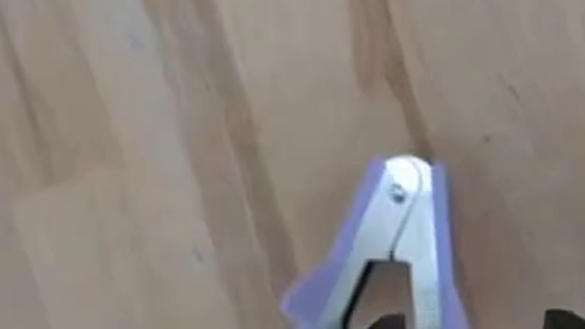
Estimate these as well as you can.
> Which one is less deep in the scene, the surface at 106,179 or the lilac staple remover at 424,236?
The lilac staple remover at 424,236 is in front.
